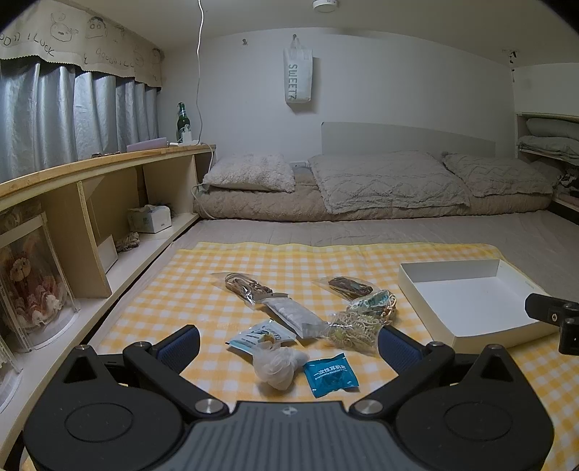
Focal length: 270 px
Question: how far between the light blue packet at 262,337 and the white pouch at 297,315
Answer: The light blue packet at 262,337 and the white pouch at 297,315 are 9.1 centimetres apart.

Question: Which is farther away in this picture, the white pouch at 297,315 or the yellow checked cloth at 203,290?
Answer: Between the white pouch at 297,315 and the yellow checked cloth at 203,290, the more distant from the lens is the yellow checked cloth.

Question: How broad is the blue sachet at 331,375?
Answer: The width of the blue sachet at 331,375 is 6.1 centimetres.

